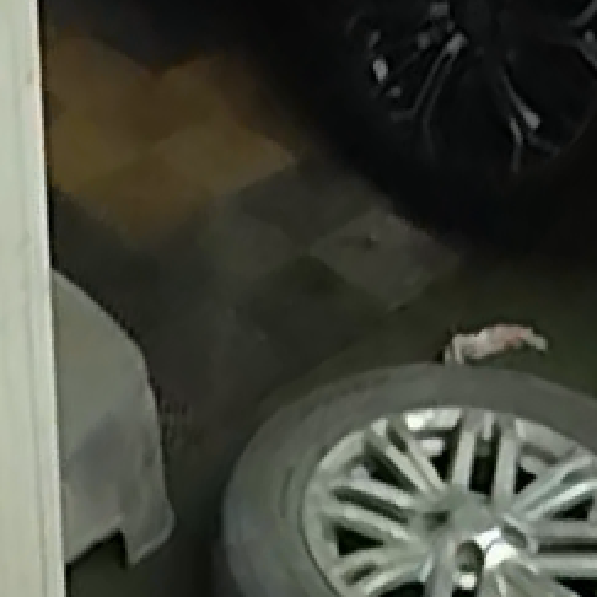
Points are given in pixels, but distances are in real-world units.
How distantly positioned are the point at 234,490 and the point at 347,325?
51.9cm

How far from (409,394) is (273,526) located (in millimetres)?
324

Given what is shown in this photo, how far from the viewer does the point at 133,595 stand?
1.85 m

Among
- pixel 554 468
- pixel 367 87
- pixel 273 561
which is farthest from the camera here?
pixel 367 87

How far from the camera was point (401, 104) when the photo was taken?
7.387ft

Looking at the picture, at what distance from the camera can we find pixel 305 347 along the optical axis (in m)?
2.10

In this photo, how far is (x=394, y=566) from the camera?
1.62m

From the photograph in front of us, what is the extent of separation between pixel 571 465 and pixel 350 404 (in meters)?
0.29

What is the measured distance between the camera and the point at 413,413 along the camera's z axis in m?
1.81

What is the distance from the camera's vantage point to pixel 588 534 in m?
1.69

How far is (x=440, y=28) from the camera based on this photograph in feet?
7.11

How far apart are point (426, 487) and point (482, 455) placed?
5.56 inches

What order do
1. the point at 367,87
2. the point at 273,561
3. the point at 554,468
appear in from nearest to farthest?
the point at 273,561
the point at 554,468
the point at 367,87

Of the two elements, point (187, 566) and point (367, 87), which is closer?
point (187, 566)

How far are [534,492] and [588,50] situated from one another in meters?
0.64

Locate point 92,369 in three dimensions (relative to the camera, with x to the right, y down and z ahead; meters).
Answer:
(-0.255, 0.088, 1.731)

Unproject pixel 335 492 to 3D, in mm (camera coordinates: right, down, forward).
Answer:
(44, 232, 1686)

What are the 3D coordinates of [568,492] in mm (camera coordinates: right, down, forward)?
(339, 244, 1775)

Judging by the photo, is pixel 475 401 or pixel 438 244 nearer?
pixel 475 401

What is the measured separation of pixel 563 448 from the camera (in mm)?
1793

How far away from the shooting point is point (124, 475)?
175.2cm

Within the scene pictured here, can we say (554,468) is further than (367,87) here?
No

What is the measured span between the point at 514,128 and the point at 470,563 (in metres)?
0.78
